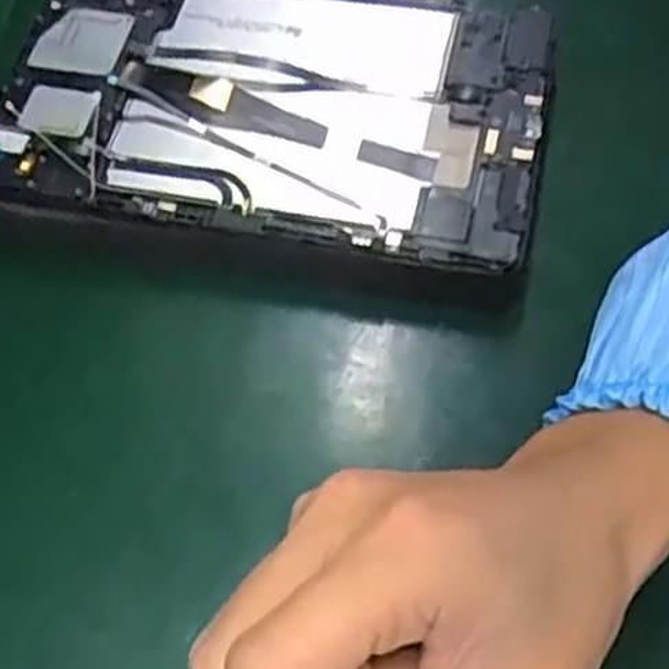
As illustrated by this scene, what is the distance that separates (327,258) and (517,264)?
0.247ft

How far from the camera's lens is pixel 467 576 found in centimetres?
21.1

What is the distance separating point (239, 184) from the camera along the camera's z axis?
422mm

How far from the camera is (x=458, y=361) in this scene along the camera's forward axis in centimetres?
39.7

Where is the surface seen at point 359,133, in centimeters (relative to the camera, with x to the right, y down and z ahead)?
(1.1, -8.6, 43.6)

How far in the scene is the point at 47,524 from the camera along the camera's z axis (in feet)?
1.200

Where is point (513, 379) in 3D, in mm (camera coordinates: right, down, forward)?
(72, 18, 397)

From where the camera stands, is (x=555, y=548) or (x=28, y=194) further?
(x=28, y=194)

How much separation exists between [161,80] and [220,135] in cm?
4.0

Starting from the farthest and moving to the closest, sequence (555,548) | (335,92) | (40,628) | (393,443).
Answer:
(335,92) > (393,443) > (40,628) > (555,548)

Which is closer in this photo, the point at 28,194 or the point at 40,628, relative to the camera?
the point at 40,628

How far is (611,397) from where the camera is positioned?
294 mm

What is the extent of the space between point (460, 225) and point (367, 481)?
0.184 meters

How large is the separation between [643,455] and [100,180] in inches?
10.06

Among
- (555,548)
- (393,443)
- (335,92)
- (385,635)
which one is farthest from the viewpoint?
(335,92)

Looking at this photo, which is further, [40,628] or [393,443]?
[393,443]

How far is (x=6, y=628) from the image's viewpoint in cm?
34.2

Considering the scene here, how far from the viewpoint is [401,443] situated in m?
0.395

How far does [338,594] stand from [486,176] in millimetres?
247

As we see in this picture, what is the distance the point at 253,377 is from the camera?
0.399 metres

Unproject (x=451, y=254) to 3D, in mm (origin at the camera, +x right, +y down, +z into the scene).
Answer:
(46, -31, 392)

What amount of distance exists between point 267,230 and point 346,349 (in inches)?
2.30

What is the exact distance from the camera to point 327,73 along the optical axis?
0.457 m
